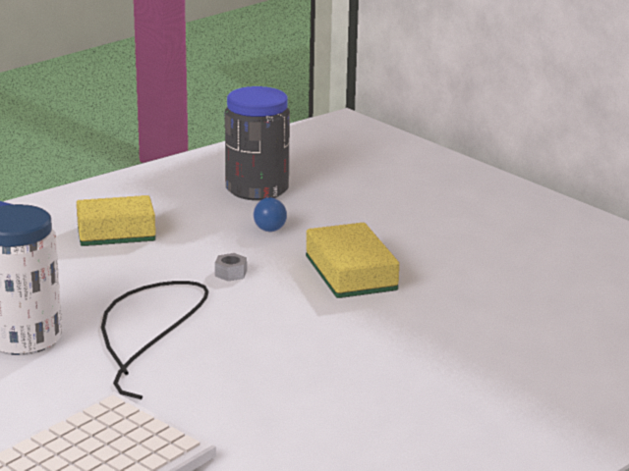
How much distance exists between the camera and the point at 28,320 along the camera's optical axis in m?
1.272

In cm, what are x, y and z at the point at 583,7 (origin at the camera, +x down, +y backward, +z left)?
(-27.7, -161.3, -32.6)

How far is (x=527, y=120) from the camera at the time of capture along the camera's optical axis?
5.681 ft

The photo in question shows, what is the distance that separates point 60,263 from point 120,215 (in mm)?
89

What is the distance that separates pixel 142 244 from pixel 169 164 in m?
0.246

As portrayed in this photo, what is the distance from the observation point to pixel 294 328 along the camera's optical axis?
53.22 inches

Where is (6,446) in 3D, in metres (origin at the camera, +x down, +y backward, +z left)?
(0.178, -1.126, 0.260)

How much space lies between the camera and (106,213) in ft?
4.967

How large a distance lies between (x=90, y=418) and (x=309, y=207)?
53.8 centimetres

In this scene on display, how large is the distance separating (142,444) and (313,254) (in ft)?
1.329

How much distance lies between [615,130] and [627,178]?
0.060 m

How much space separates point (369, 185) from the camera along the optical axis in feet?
5.556

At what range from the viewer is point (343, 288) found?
4.620 feet

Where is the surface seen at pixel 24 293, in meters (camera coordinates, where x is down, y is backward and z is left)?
(0.055, -1.259, 0.274)

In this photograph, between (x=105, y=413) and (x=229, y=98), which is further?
(x=229, y=98)

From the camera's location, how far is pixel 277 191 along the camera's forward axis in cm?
164.3

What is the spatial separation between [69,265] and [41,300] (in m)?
0.201

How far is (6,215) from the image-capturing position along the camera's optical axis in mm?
1271

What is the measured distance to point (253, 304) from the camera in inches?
54.96
